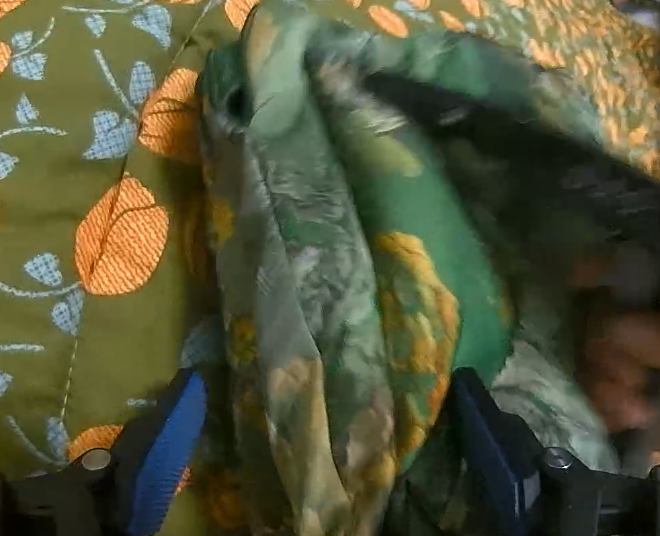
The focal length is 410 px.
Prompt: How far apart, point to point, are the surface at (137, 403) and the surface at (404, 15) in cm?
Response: 26.9 cm

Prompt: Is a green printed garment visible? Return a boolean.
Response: True

